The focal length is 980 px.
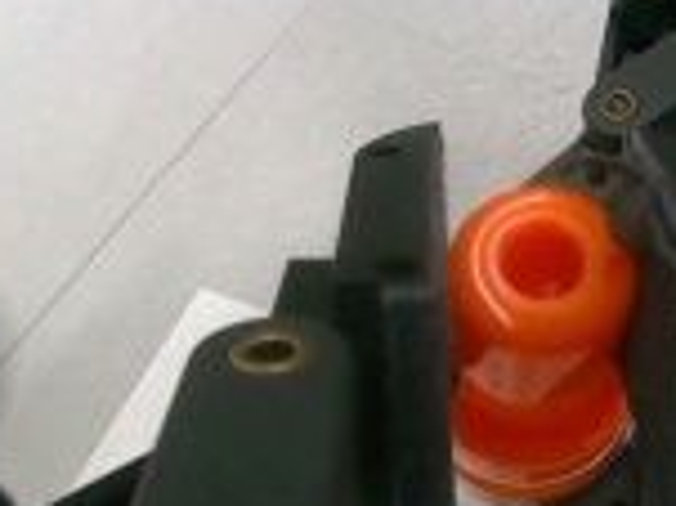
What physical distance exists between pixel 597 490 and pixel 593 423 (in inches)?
0.44

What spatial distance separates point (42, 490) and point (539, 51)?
163 millimetres

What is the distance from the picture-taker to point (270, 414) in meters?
0.07

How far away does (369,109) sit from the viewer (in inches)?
9.18

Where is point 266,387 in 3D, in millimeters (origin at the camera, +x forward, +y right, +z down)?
(68, -5, 9)

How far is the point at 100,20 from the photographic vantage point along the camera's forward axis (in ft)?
0.80

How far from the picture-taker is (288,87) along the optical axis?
235 millimetres

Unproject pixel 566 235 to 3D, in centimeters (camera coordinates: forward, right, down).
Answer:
(9.3, 2.2, -0.2)

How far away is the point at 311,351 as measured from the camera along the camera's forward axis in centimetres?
7.1

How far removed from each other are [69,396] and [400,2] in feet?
0.46

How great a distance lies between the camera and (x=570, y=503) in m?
0.10

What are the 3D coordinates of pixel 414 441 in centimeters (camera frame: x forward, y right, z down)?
(7.6, 0.6, 1.5)

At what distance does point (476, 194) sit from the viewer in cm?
21.8

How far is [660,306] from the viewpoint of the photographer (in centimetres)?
8.4

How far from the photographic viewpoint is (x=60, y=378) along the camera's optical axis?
0.18 metres

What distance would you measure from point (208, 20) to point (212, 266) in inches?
3.06
